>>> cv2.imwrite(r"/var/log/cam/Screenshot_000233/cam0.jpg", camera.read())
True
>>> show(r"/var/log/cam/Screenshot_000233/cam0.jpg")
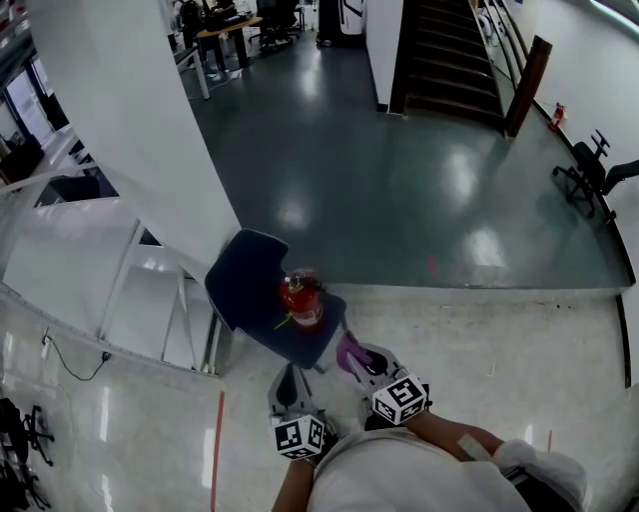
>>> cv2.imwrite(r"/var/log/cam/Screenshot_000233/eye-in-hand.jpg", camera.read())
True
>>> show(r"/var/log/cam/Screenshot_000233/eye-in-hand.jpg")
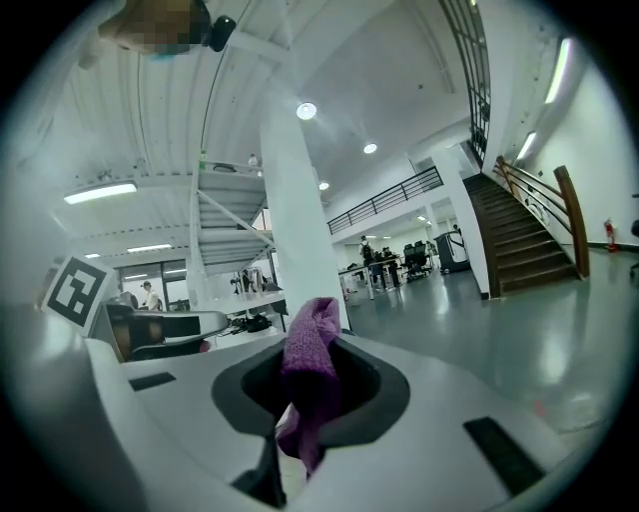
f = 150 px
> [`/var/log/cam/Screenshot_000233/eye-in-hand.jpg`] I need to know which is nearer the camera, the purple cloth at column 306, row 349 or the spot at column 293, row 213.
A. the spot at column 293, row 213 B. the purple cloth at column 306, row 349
B.
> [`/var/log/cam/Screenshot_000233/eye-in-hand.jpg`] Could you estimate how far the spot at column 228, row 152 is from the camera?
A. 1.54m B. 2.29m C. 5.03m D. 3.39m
A.
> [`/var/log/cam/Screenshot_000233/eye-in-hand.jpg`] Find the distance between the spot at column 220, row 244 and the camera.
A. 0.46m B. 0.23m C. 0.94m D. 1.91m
C.
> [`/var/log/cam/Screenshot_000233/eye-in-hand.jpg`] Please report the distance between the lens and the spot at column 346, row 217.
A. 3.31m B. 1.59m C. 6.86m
C.
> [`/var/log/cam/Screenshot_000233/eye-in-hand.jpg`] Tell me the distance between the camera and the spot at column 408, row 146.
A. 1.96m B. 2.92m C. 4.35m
C.
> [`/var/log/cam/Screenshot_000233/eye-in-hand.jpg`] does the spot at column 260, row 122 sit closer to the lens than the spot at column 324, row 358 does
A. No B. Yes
A.
